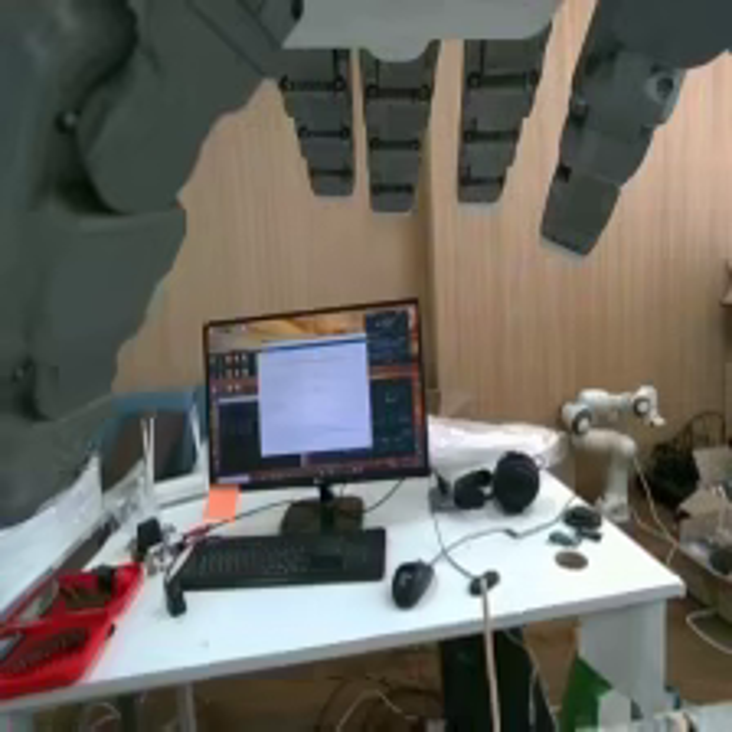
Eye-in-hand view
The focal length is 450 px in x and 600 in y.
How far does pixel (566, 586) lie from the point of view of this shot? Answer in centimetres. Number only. 79.5
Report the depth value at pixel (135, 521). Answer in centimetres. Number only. 110.6
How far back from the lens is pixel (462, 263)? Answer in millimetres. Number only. 2615
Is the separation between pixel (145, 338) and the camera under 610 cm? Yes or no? Yes.
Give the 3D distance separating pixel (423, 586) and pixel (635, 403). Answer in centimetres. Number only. 226.4
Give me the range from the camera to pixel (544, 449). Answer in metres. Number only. 1.186
